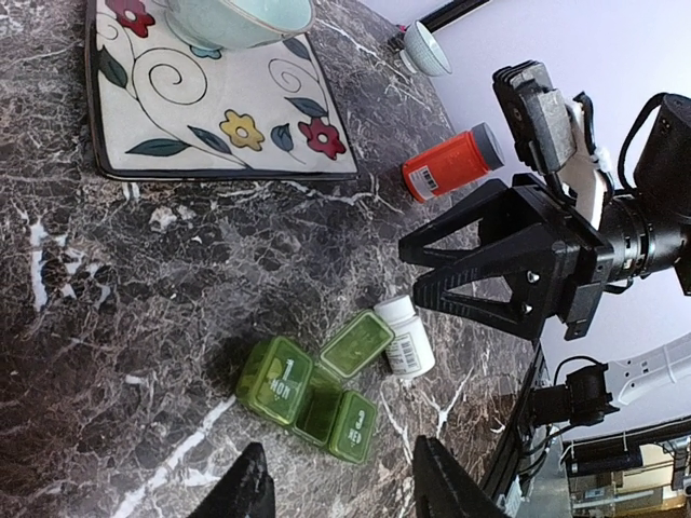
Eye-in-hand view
Input: Answer down or up: on screen, which way is the white bottle at (411, 356) from the floral tile?
Output: Down
Input: Is the orange bottle at (469, 155) hovering to the left of the claw? Reply YES or NO.
Output: NO
Input: Which side should the white bottle at (411, 356) be moved toward, right or left in this photo, to come in line with the gripper?
Output: Left
Input: Along the horizontal axis of the image, is the white bottle at (411, 356) left or right of the floral tile?
Output: Right
Input: Depth from the camera, the floral tile as reference: is the orange bottle at (469, 155) closer or farther?
Output: Farther
Input: Using the orange bottle at (469, 155) as the anchor, which vertical direction in the image is the white bottle at (411, 356)? Answer up or down.
Output: Down
